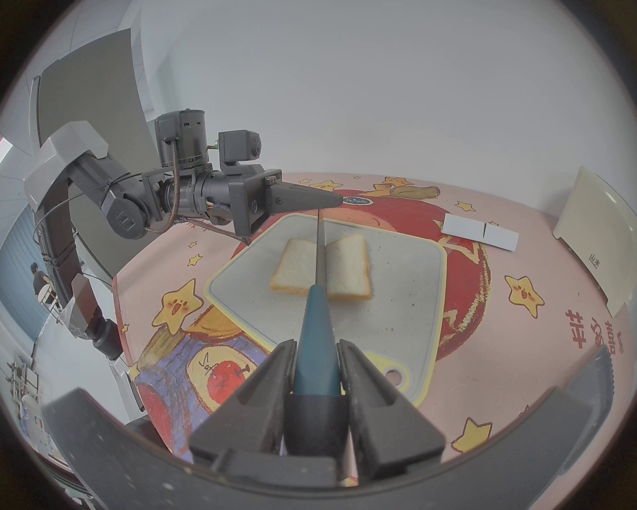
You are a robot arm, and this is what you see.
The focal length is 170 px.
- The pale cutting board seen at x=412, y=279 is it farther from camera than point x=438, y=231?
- no
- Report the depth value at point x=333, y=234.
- approx. 24.5 centimeters
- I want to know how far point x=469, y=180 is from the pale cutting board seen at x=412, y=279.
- approx. 35.9 centimeters
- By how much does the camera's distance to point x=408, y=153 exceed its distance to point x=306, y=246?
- approx. 13.4 centimeters
